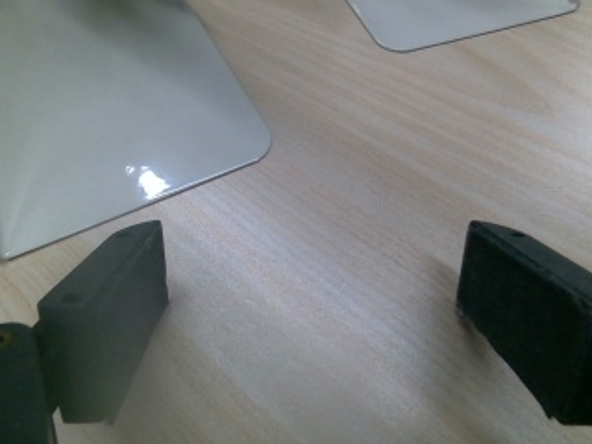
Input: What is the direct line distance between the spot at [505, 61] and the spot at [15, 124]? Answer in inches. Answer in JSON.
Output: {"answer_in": 6.9}
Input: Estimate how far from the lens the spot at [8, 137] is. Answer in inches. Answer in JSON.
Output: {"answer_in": 5.0}
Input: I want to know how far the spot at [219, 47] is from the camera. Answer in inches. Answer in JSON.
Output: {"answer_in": 6.0}
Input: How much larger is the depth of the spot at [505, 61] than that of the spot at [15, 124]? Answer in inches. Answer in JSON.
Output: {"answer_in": 0.8}
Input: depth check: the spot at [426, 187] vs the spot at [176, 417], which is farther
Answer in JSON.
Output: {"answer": "spot at [426, 187]"}
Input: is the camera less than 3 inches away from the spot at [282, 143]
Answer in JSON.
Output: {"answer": false}
